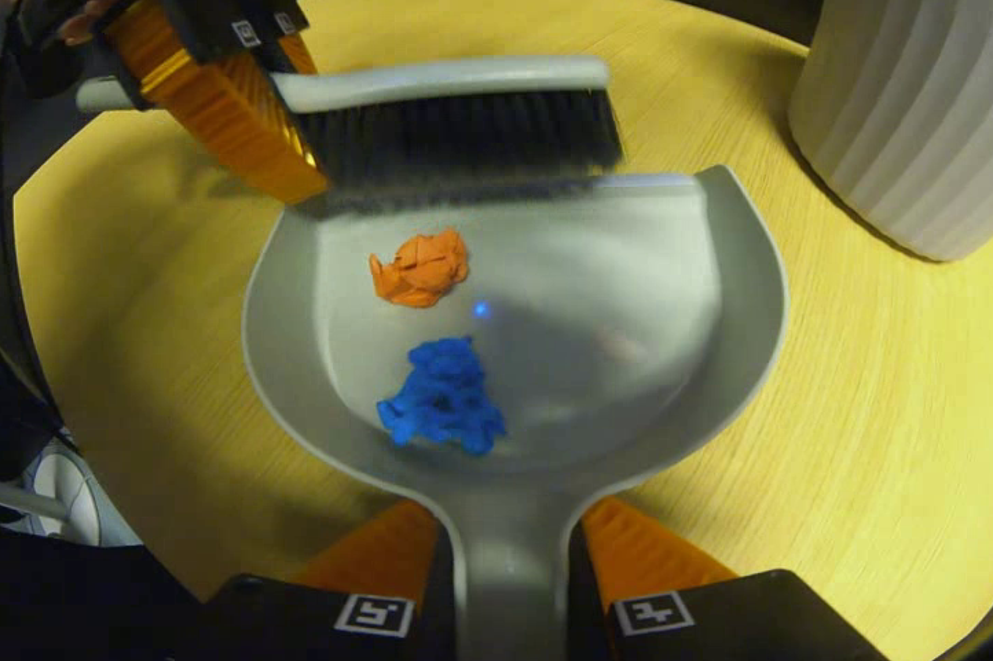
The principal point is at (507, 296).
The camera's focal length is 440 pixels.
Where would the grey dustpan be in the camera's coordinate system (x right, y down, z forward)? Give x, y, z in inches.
(1.2, 0.7, 6.2)

